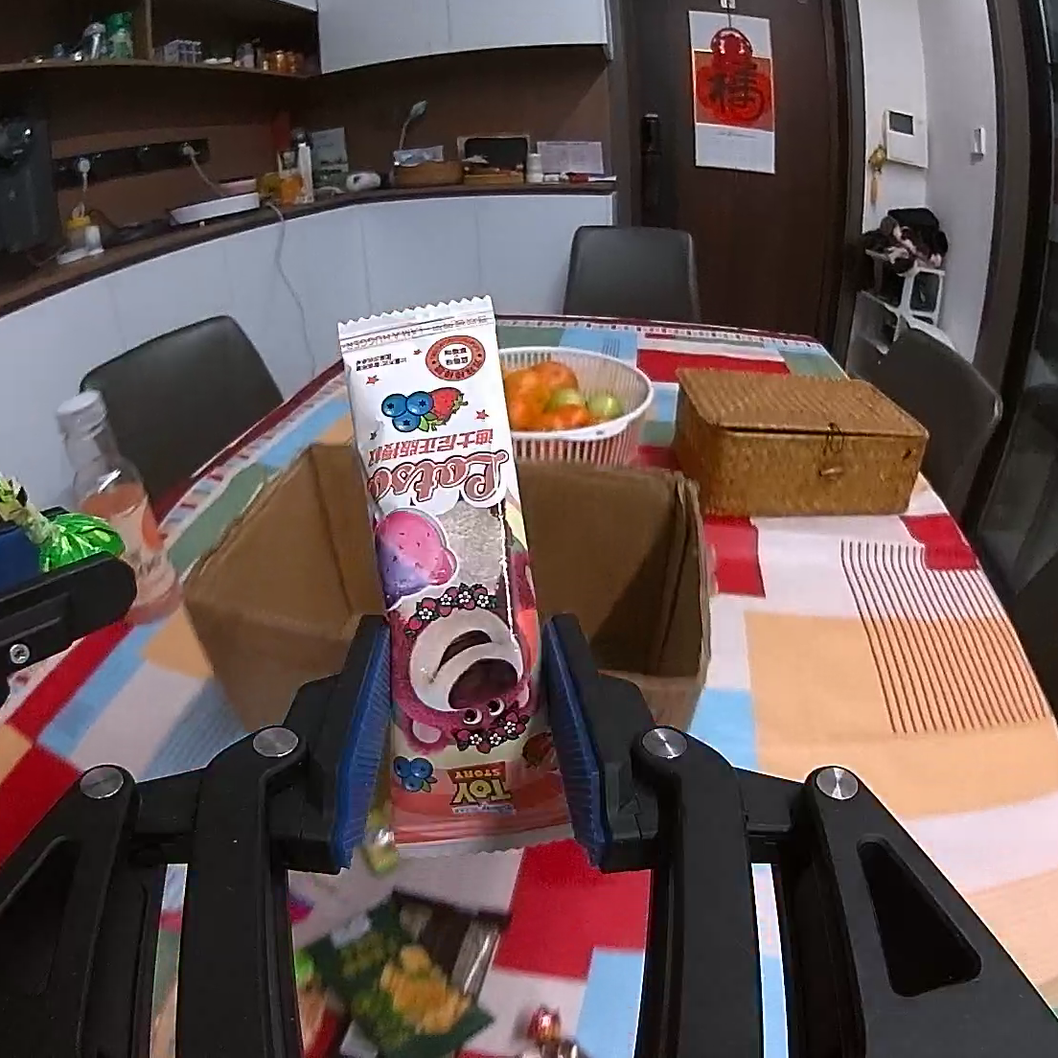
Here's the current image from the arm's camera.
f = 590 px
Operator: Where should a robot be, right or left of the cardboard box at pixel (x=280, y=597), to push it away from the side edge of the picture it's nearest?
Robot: Left.
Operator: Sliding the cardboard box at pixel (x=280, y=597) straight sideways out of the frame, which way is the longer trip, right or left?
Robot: Right.
